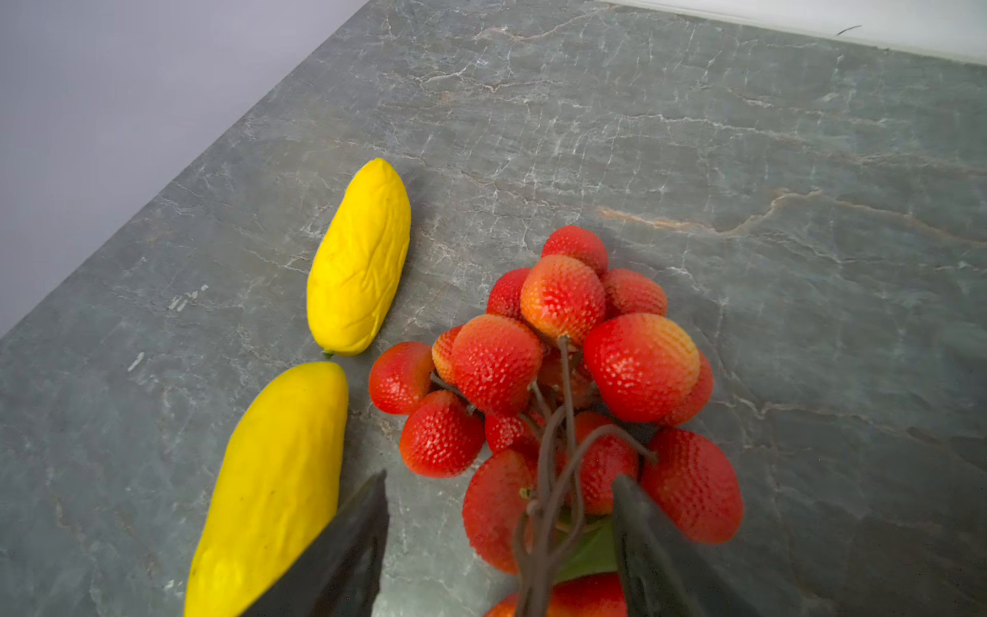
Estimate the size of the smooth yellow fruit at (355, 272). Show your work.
Physical span ≈ 11.9 cm
Opposite edges: (326, 350), (394, 170)
Span in the image = sqrt((394 - 326)^2 + (350 - 170)^2) = 192 px
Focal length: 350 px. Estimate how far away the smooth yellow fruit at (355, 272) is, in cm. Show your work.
Depth = focal length * physical span / span in the image = 350 * 11.9 / 192 = 21.7 cm
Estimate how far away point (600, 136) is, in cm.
25.7
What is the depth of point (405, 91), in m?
0.34
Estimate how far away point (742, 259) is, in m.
0.20
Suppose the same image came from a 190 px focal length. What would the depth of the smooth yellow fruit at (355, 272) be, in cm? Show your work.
Depth = focal length * physical span / span in the image = 190 * 11.9 / 192 = 11.8 cm
